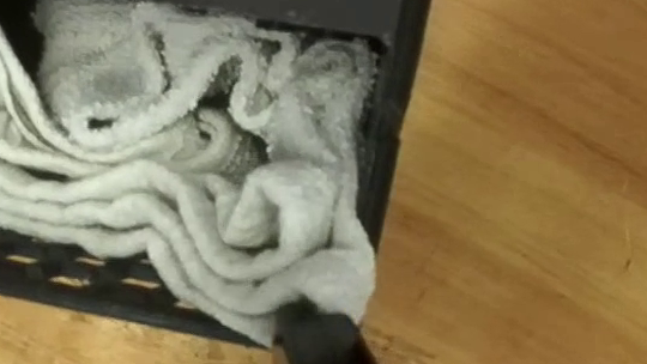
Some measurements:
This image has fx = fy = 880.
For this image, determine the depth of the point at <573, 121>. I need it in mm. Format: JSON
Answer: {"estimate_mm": 315}
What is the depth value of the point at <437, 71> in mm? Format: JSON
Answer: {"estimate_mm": 312}
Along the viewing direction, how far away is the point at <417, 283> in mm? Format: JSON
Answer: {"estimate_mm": 325}
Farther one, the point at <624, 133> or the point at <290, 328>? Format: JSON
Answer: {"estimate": "point at <624, 133>"}
